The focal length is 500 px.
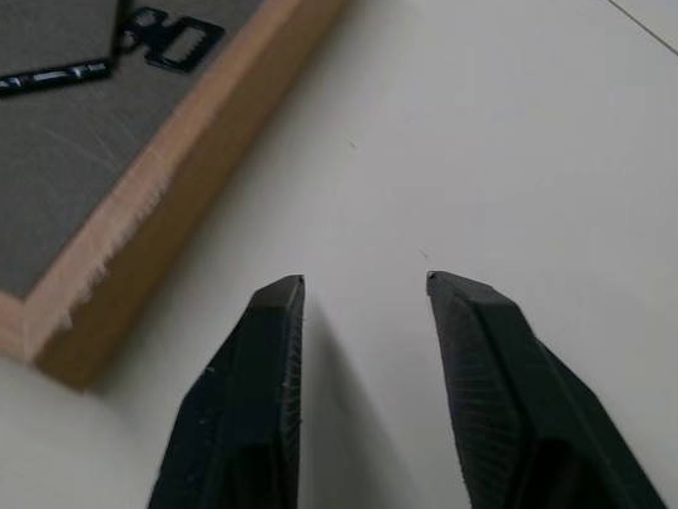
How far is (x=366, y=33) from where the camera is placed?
169 mm

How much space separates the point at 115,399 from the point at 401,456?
0.189 feet

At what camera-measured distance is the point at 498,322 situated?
0.07m

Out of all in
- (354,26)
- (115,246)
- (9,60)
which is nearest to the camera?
(115,246)

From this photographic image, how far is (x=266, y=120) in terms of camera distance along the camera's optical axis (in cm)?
14.2

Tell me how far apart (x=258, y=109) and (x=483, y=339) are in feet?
0.30

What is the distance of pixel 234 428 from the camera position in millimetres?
61

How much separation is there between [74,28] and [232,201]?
0.07 metres

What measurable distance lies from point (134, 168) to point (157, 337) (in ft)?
0.12

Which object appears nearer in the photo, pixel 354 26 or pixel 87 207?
pixel 87 207

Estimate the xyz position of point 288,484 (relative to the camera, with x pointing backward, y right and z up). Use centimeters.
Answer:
(-6.6, -0.7, -3.1)

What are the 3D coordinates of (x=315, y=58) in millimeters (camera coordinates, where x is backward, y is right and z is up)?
(-160, -8, 64)

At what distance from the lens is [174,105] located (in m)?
0.12

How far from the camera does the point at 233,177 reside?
0.431 ft

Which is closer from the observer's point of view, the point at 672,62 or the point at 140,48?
the point at 140,48

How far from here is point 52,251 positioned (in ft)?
0.30

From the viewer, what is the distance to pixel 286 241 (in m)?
0.12

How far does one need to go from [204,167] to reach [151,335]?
4.0 centimetres

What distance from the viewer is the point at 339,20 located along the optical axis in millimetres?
172

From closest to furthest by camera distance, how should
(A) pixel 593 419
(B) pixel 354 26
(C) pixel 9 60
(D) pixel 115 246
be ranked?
(A) pixel 593 419 → (D) pixel 115 246 → (C) pixel 9 60 → (B) pixel 354 26

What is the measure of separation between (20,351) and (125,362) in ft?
0.08

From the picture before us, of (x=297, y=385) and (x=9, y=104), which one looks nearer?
(x=297, y=385)

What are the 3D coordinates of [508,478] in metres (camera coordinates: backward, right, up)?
(-0.064, 0.022, -0.029)
